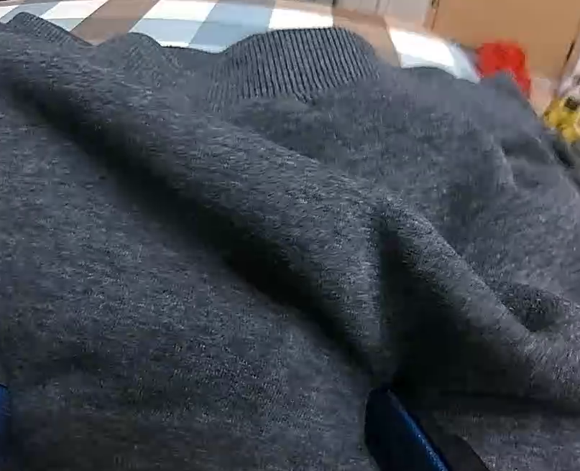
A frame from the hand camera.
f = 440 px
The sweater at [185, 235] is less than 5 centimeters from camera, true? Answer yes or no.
No
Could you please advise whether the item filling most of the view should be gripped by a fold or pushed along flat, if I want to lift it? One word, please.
Fold
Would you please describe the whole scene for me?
A rumpled dark grey fabric garment with a ribbed band fills most of the view, lying on a surface with a checked pattern. Blurry red and yellow items can be seen at the right in the background, and dark parts with blue areas show at the bottom edge, probably belonging to the gripper.
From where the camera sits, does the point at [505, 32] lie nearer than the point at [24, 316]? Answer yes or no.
No
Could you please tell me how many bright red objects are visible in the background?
There is one bright red object in the background.
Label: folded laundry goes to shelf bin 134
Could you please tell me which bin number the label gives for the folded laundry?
Bin 134
